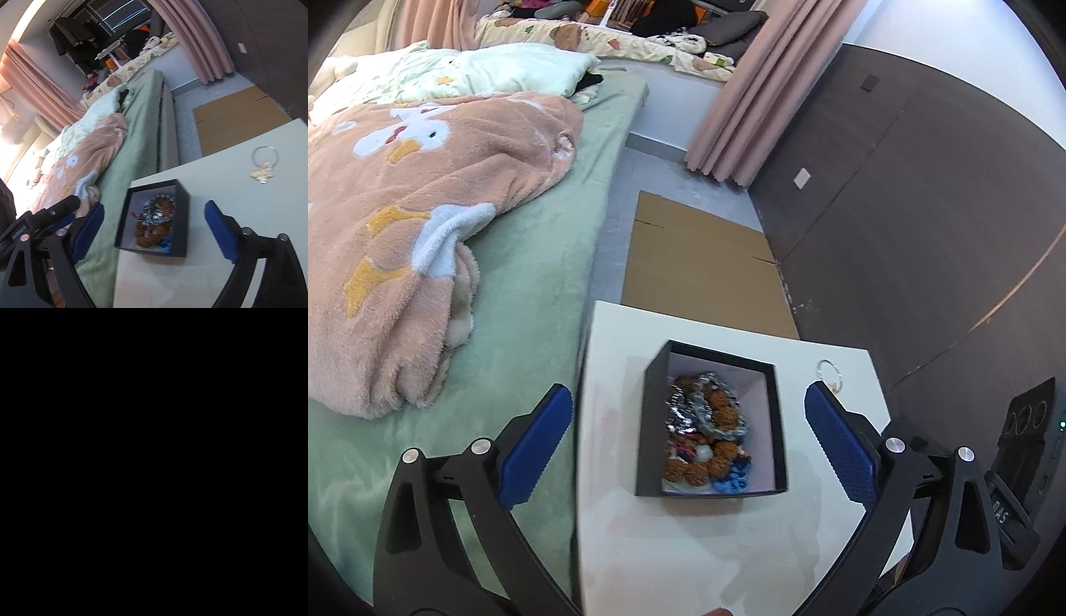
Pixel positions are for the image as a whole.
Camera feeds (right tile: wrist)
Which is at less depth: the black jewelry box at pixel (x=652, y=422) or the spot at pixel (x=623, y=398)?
black jewelry box at pixel (x=652, y=422)

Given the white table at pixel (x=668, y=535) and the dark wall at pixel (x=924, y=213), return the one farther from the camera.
dark wall

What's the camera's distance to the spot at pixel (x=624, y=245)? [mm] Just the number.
1021

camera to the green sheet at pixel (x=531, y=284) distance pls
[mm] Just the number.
268

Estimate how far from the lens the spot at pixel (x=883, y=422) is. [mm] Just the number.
355

